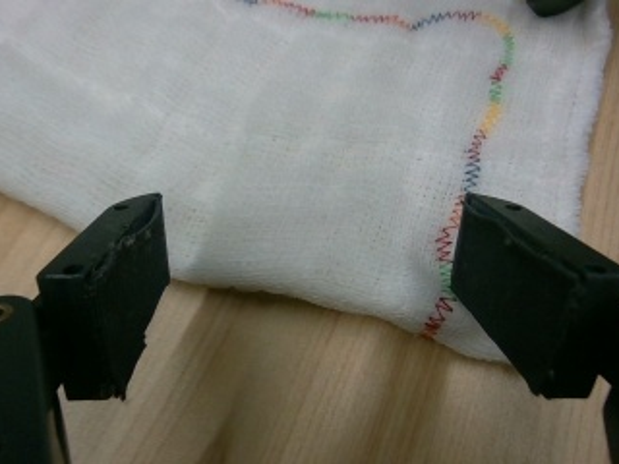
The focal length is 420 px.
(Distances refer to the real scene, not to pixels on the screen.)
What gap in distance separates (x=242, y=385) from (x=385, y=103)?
10.4 centimetres

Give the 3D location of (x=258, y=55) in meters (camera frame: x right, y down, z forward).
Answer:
(-0.019, -0.067, 0.157)

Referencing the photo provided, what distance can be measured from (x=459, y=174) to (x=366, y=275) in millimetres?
47

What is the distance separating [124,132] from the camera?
0.14 meters

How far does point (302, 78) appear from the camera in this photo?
0.501ft

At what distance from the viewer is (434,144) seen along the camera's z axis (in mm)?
142

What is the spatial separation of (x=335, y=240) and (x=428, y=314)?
33 mm

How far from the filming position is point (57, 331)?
0.07 m

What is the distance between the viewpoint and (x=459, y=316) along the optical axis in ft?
0.38

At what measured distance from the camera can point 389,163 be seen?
0.14m

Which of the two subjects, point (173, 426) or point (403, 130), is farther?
point (403, 130)

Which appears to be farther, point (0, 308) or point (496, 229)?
point (496, 229)

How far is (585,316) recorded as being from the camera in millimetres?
71

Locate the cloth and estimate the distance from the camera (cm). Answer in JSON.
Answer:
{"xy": [260, 145], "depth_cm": 13.9}

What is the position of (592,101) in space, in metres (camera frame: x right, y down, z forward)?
(0.098, -0.046, 0.152)

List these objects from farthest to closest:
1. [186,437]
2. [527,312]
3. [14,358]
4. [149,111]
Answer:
[149,111] > [186,437] > [527,312] > [14,358]

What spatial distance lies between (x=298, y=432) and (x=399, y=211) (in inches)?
2.71

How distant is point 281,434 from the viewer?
0.10 meters
